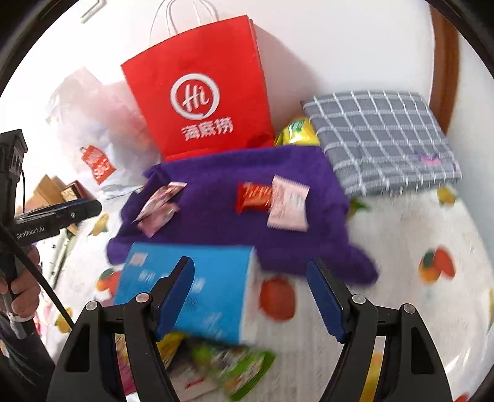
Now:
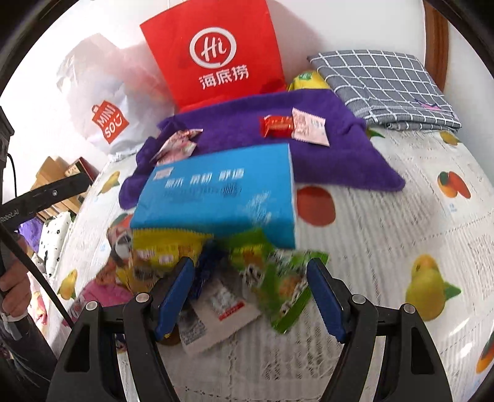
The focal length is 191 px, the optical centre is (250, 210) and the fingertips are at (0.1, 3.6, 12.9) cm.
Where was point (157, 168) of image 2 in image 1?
[134, 248]
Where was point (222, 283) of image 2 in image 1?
[188, 363]
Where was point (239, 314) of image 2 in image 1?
[200, 385]
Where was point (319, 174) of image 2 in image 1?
[287, 267]
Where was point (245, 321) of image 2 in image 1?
[206, 390]
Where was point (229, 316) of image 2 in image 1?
[193, 386]
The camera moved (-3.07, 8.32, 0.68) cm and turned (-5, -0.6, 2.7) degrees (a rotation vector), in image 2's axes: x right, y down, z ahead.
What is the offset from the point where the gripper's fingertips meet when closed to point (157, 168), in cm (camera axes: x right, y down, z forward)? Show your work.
Same point in image 1: (134, 248)
Lens distortion: too large to triangulate
Depth by eye ≈ 19.6 cm
Right of the camera ≈ -10.7 cm
Down from the camera ≈ -4.8 cm
Offset = (right, down, depth) - fingertips = (-10.7, -4.8, 19.6) - (0.1, 3.6, 12.9) = (-10.8, -8.4, 6.7) cm
Between the fingers? no
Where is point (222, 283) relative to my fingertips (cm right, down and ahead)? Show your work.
Same point in image 1: (188, 363)
Lens distortion: too large to triangulate
Depth by eye ≈ 14.4 cm
Right of the camera ≈ -2.3 cm
Down from the camera ≈ 5.8 cm
Offset = (right, down, depth) - fingertips = (-2.3, 5.8, 14.4) - (0.1, 3.6, 12.9) = (-2.4, 2.2, 1.5) cm
Between the fingers? no
